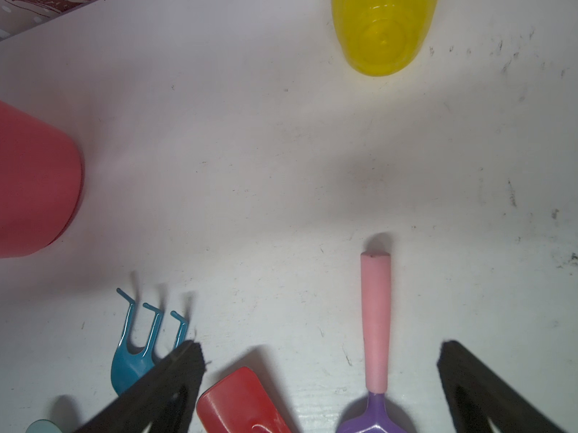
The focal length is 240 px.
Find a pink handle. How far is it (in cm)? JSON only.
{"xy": [376, 275], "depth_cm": 19.7}
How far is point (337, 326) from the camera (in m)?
0.22
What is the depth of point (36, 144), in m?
0.25
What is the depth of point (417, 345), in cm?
20.4
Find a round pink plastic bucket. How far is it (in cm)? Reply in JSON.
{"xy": [42, 200], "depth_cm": 26.4}
